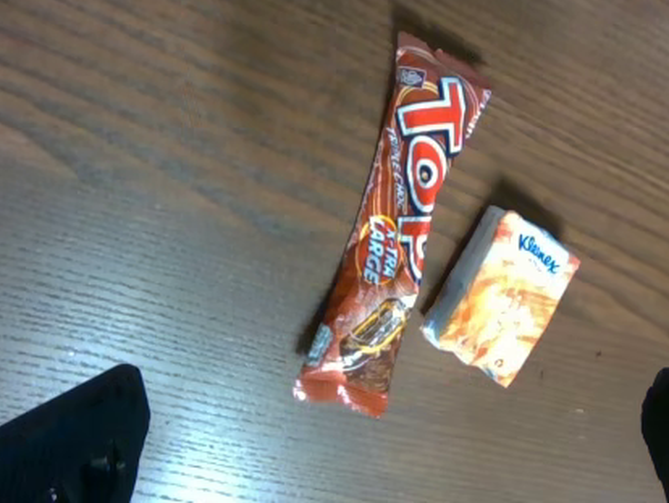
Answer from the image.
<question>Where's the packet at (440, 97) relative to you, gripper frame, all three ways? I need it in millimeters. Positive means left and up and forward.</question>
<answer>-21, 18, 152</answer>
